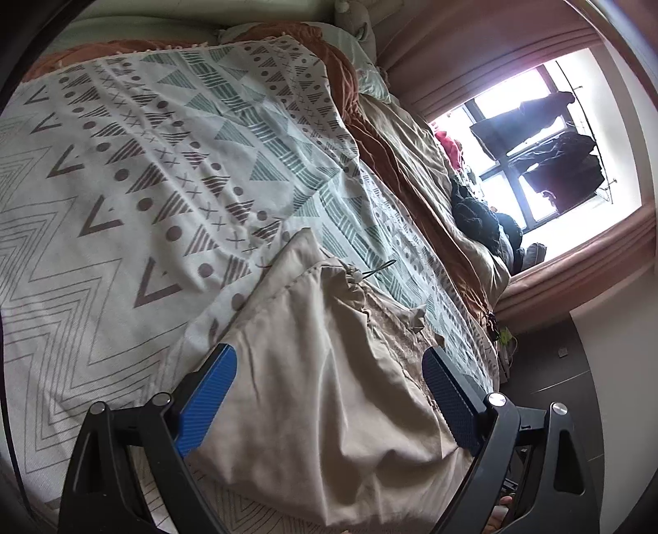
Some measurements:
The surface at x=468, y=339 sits 790 millimetres from the camera.
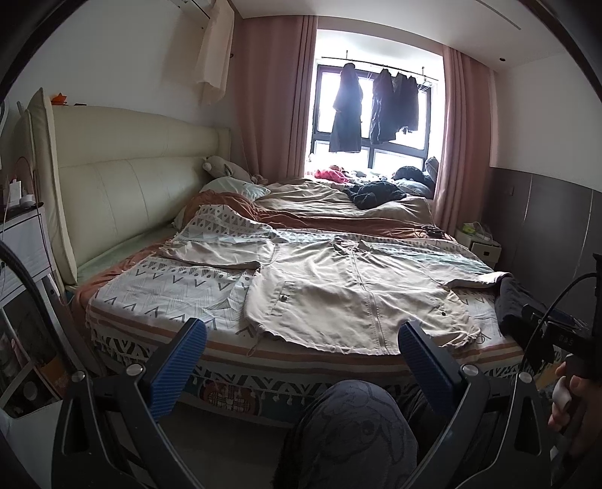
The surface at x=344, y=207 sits 1606 millimetres from the camera.
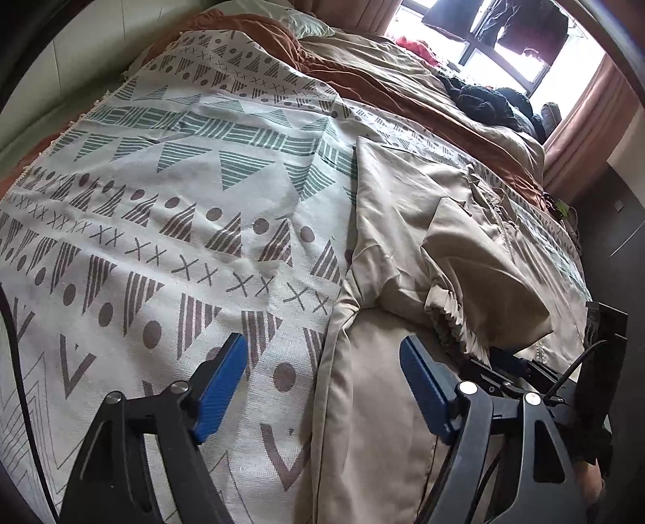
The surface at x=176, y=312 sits 141 millimetres from the camera.
